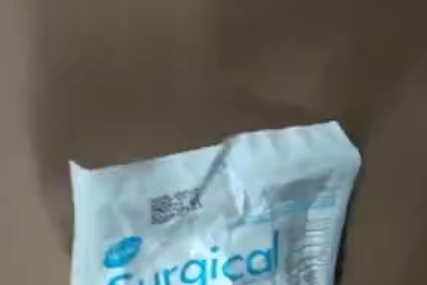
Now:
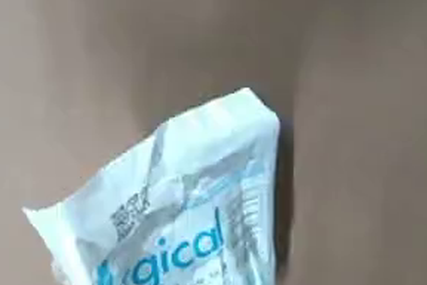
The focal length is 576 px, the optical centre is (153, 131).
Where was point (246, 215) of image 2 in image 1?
moved
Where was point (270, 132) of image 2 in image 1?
moved
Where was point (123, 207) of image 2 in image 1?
moved
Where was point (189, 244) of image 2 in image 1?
moved
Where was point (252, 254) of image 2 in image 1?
moved
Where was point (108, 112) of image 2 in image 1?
out of view
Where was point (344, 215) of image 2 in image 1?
out of view
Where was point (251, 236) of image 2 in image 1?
moved
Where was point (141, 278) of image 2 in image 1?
moved
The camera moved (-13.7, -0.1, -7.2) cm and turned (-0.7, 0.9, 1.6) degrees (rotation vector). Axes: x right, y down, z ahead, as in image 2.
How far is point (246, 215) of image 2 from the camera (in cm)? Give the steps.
Same point in image 1: it moved, so can't triangulate
Estimated depth ≈ 17.2 cm
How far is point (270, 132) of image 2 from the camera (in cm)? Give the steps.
Same point in image 1: it moved, so can't triangulate
Estimated depth ≈ 17.1 cm
